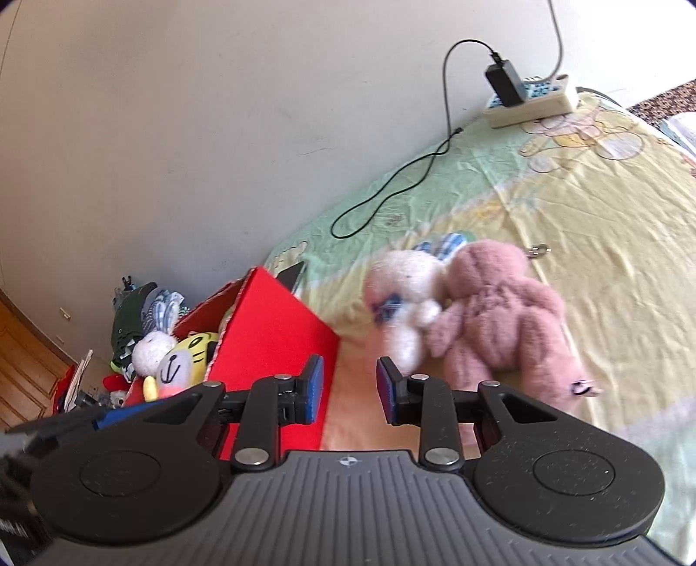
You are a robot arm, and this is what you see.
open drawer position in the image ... not in frame
far object the box at pixel (279,327) vs the surface at (124,116) ... surface at (124,116)
distance from camera to the surface at (506,330) (millimeters) ... 190
